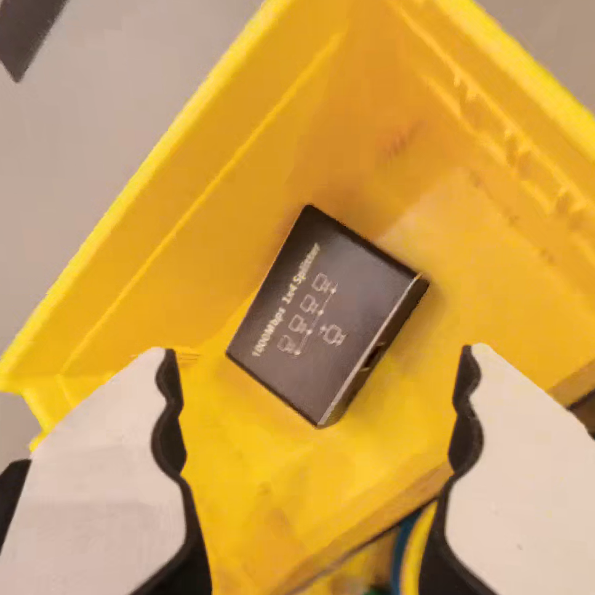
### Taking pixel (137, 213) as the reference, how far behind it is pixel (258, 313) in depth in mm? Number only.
51

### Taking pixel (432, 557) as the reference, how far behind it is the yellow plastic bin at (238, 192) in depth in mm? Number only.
143

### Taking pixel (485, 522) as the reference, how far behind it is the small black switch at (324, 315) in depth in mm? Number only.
155

